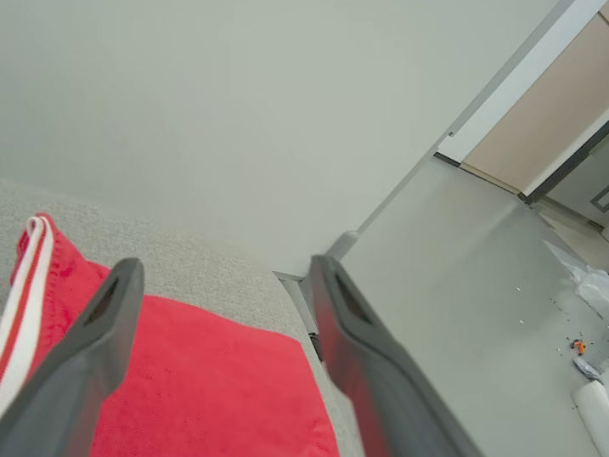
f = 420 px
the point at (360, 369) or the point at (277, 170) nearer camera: the point at (360, 369)
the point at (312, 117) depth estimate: 0.719 meters
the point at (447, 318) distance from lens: 1.523 meters
